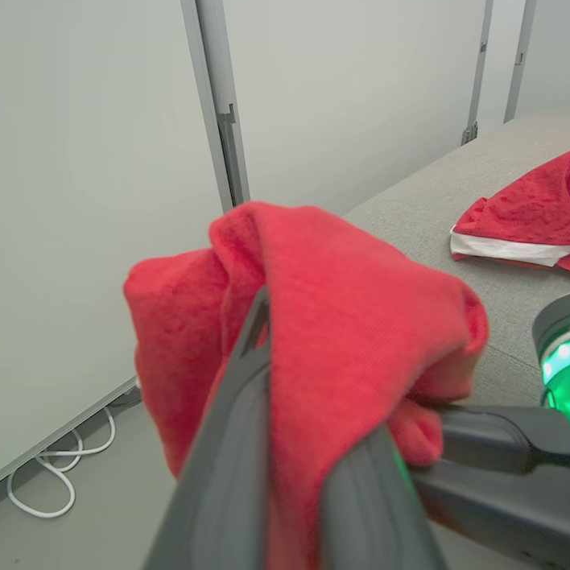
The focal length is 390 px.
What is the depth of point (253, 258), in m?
0.101
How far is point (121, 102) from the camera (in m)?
0.556
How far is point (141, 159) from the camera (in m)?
0.607
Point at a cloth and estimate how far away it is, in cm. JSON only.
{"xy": [560, 216], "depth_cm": 40.0}
